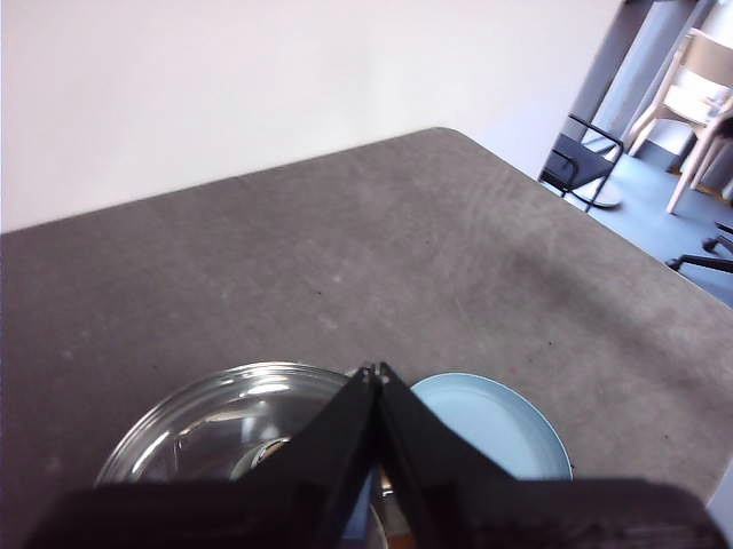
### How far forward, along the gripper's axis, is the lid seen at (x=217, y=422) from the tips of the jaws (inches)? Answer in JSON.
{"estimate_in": 8.9}

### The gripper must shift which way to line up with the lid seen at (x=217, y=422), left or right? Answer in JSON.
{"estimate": "left"}

